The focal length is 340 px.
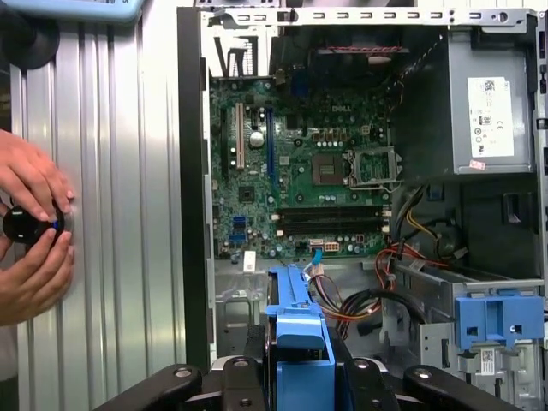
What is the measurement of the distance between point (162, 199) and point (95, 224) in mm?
98

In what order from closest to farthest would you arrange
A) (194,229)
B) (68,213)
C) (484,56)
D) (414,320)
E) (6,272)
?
(194,229) < (484,56) < (414,320) < (6,272) < (68,213)

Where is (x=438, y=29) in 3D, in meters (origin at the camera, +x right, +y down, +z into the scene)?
(0.158, -0.173, 0.322)

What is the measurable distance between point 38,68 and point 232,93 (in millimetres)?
272

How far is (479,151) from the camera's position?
0.33 meters

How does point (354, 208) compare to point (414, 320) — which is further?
point (354, 208)

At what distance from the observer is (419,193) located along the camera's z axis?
45.4cm

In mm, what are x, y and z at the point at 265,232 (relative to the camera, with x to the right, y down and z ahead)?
(-12, 30, 458)

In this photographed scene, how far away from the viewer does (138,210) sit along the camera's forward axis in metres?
0.47

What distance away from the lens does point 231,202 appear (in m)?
0.46

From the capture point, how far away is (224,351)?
46.6cm

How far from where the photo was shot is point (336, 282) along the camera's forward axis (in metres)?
0.47

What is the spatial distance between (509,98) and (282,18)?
234 mm

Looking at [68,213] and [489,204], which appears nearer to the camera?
[489,204]

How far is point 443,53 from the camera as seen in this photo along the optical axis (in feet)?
1.10

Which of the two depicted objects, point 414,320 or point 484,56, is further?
point 414,320

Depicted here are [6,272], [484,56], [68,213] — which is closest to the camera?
[484,56]

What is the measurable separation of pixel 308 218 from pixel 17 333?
1.412 feet

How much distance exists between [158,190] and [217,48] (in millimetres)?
206

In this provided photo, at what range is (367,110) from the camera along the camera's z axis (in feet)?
1.53

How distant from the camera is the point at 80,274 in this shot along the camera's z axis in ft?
1.53

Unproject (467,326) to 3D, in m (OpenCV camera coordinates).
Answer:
(0.179, 0.108, 0.311)

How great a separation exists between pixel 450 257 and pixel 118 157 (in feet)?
1.58
